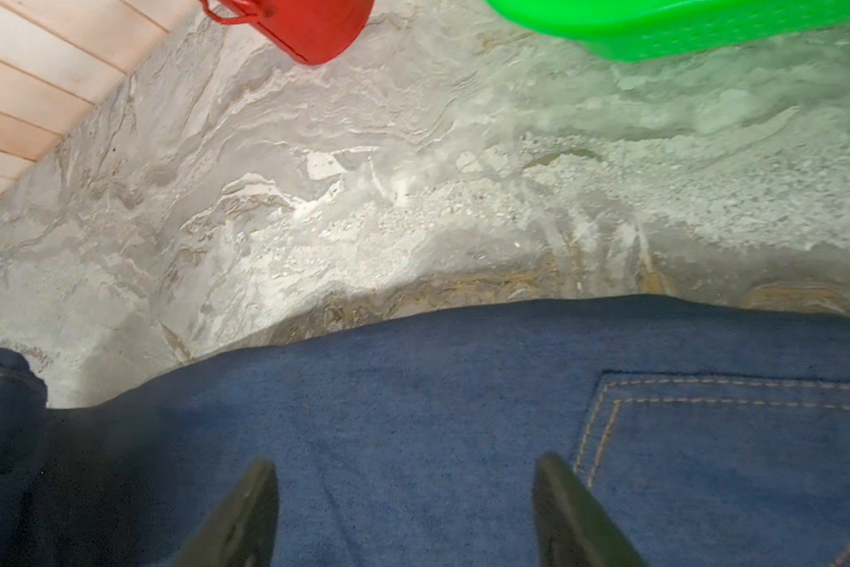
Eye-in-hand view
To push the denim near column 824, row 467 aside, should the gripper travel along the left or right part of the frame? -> right
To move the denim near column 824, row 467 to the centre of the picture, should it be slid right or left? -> left
